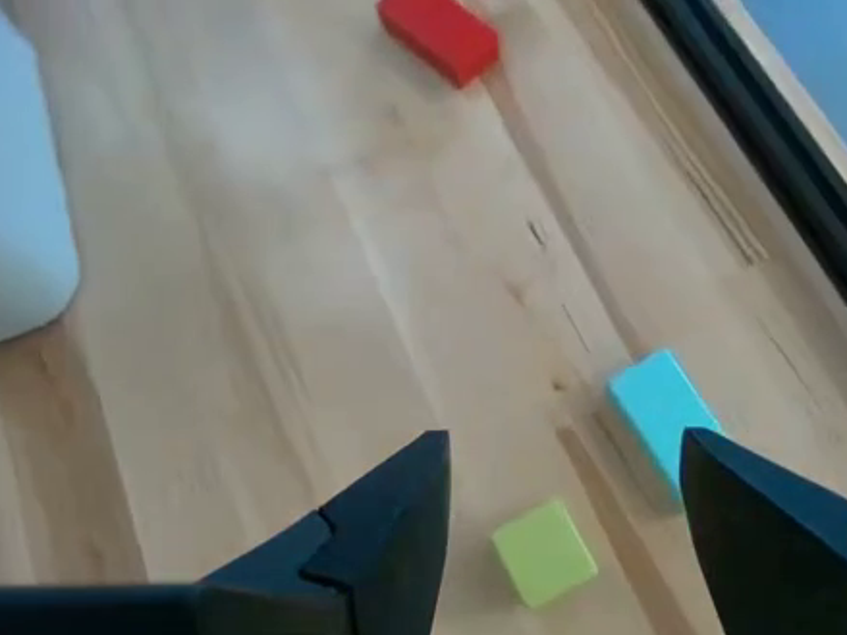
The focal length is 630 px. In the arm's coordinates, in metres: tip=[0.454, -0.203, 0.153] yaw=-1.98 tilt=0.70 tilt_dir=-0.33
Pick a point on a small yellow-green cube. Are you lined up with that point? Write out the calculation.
Small yellow-green cube: pixel (543, 551)
Going straight down, the gripper lands at: (566, 513)
Offset right in the picture ≈ -0.009 m
Offset up in the picture ≈ -0.013 m
Picture right, in the arm's axes = (cos(yaw), sin(yaw)) = (cos(-1.98), sin(-1.98)) = (-0.398, -0.917)
Picture up, in the arm's axes = (-sin(yaw), cos(yaw)) = (0.917, -0.398)
Move = offset right × picture right + offset up × picture up = -0.009 × (-0.398, -0.917) + (-0.013) × (0.917, -0.398) = (-0.008, 0.013) m
New position = tip + move = (0.454, -0.203) + (-0.008, 0.013) = (0.446, -0.190) m
Length of the move = √((-0.008)² + 0.013²) = 0.015 m
Lined up (within 0.02 m)? 0.015 < 0.02, so yes
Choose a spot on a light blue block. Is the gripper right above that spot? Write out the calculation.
Light blue block: pixel (664, 417)
Going straight down, the gripper lands at: (566, 513)
Offset right in the picture ≈ 0.041 m
Offset up in the picture ≈ 0.039 m
Picture right, in the arm's axes = (cos(yaw), sin(yaw)) = (cos(-1.98), sin(-1.98)) = (-0.398, -0.917)
Picture up, in the arm's axes = (-sin(yaw), cos(yaw)) = (0.917, -0.398)
Move = offset right × picture right + offset up × picture up = 0.041 × (-0.398, -0.917) + 0.039 × (0.917, -0.398) = (0.019, -0.053) m
New position = tip + move = (0.454, -0.203) + (0.019, -0.053) = (0.473, -0.256) m
Length of the move = √(0.019² + (-0.053)²) = 0.056 m
Lined up (within 0.02 m)? 0.056 ≥ 0.02, so no
